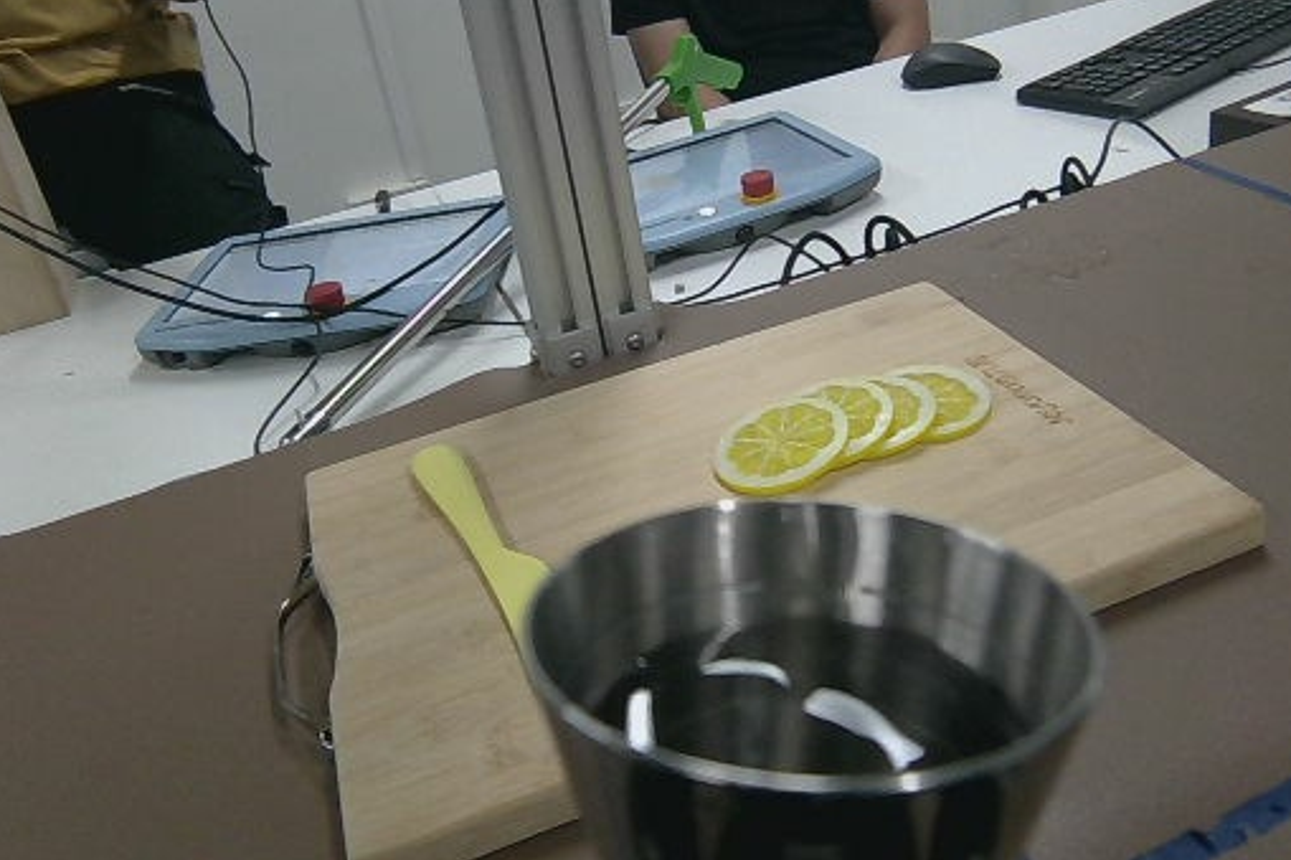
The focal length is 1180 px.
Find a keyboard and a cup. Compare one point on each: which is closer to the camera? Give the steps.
Keyboard: at (1167, 62), depth ≈ 120.3 cm
Cup: at (817, 709), depth ≈ 12.5 cm
Compare the depths: 12.5 < 120.3
Answer: cup
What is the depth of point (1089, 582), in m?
0.404
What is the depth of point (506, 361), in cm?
89.0
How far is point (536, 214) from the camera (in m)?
0.579
